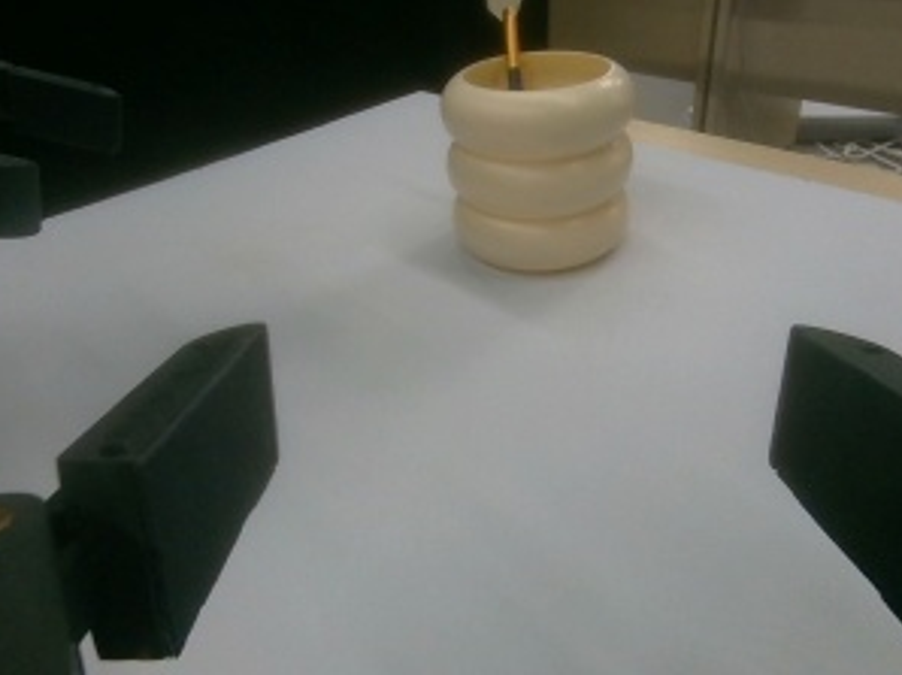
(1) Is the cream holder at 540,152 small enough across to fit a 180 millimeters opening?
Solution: yes
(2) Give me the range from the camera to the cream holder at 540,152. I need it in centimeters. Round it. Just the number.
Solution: 32
